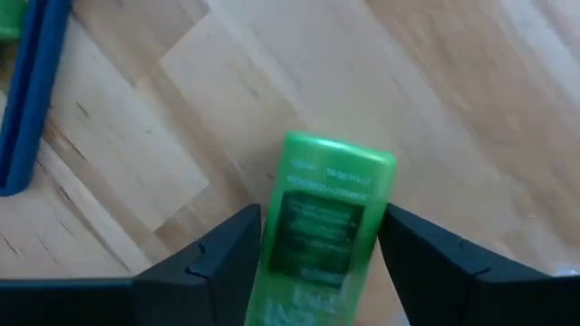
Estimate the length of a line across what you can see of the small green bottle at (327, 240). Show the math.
True size ≈ 3.3 cm
Opposite edges: (265, 227), (372, 251)
Apparent size = √((372 - 265)² + (251 - 227)²) = 110 px
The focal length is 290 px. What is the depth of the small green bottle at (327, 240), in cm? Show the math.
Depth = focal length · true size / apparent size = 290 · 3.3 / 110 = 8.7 cm
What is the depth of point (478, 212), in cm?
9.9
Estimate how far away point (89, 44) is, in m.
0.108
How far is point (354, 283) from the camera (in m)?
0.088
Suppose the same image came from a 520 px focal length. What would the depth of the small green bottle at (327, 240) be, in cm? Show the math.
Depth = focal length · true size / apparent size = 520 · 3.3 / 110 = 15.6 cm
